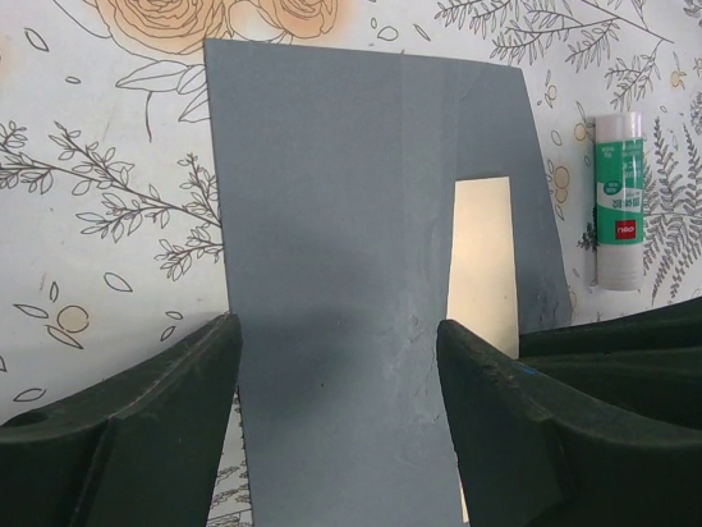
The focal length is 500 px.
the surface at <429, 372> depth (from camera) (m):
0.197
range to the surface at <432, 128> (m):
0.185
the surface at <331, 266> distance from viewpoint (m):
0.168
